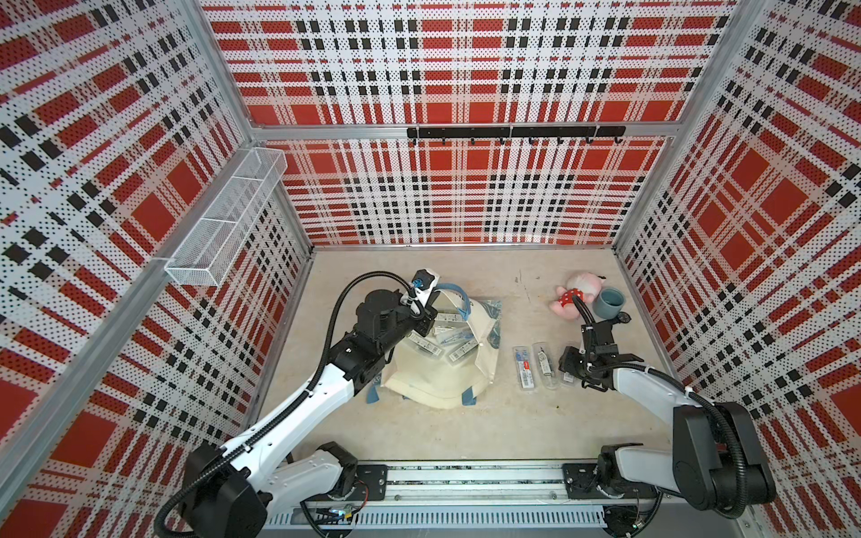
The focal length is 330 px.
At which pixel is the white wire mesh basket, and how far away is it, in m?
(256, 180), 0.792 m
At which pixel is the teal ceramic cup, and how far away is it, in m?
(611, 301), 1.033 m
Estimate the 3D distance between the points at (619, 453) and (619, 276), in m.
0.670
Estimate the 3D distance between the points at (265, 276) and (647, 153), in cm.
122.3
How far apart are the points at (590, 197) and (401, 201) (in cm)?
65.0
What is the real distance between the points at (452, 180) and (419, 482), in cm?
85.7
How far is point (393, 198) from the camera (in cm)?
112.7
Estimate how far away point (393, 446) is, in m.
0.811
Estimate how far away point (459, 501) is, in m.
0.731
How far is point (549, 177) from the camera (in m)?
1.067
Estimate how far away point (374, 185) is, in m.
1.087
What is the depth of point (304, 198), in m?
1.106
